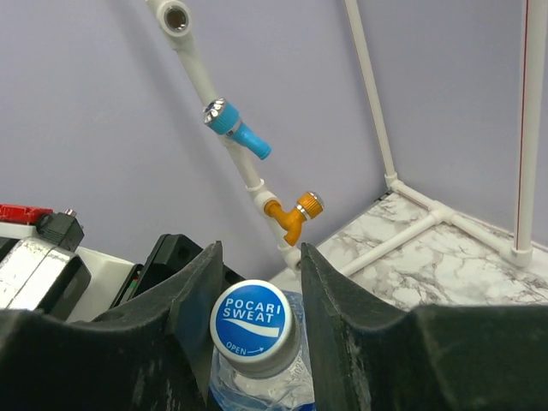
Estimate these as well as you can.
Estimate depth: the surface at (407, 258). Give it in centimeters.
74.5
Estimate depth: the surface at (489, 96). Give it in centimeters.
56.2
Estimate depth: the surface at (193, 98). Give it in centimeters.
63.3
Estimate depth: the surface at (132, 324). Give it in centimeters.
6.8
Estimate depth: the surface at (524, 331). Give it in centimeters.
3.2
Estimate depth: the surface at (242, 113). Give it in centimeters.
68.8
